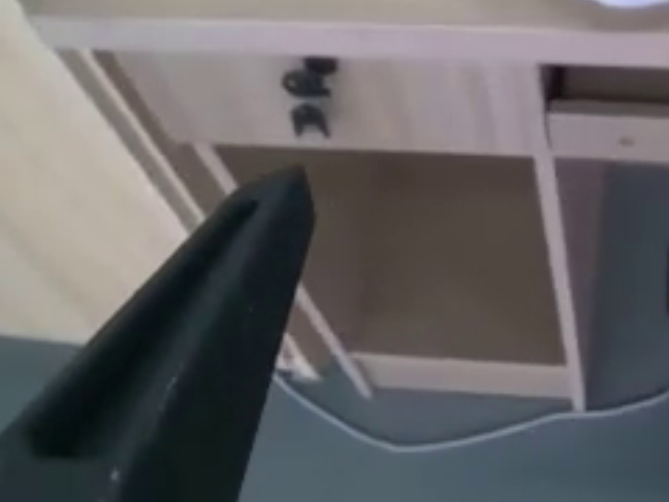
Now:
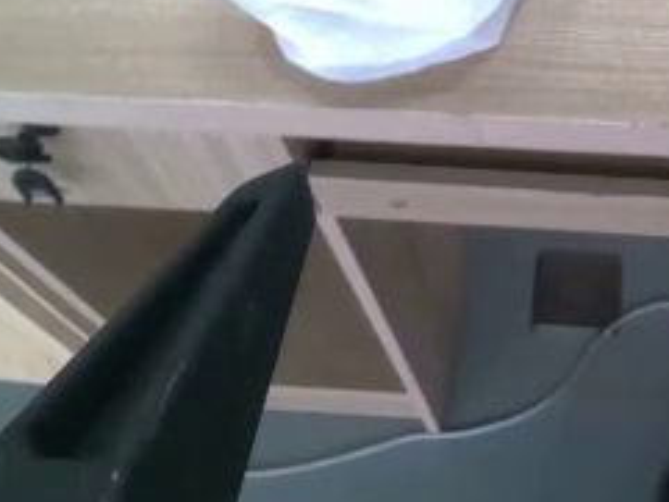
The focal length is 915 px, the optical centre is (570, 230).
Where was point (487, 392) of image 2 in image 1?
[627, 374]
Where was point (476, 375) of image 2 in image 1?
[617, 358]
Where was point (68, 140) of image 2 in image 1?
[342, 76]
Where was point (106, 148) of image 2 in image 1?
[373, 84]
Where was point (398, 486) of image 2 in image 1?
[548, 461]
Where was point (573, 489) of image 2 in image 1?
out of view
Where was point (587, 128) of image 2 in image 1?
out of view
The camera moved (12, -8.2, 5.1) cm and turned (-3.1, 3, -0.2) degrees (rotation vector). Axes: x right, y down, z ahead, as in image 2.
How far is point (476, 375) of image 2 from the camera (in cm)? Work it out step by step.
Match in image 1: (617, 358)
Lens distortion: small
With the camera's turn undone = (617, 358) rotated by (3.1, -3, 0.2) degrees = (569, 308)
Disparity in x = 569 - 476 = 93 px
Pixels from centre = 569 - 570 = -1 px
Depth = (focal length * move right - pixels from centre * move ahead) / disparity = (915 * 12 - (-1) * 5.1) / 93 = (10980 - (-5.1)) / 93 = 10985.1 / 93 = 118.1 cm
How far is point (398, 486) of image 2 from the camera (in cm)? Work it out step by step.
Match in image 1: (548, 461)
Lens distortion: small
With the camera's turn undone = (548, 461) rotated by (3.1, -3, 0.2) degrees = (500, 409)
Disparity in x = 500 - 398 = 102 px
Pixels from centre = 500 - 570 = -70 px
Depth = (focal length * move right - pixels from centre * move ahead) / disparity = (915 * 12 - (-70) * 5.1) / 102 = (10980 - (-357)) / 102 = 11337 / 102 = 111.1 cm
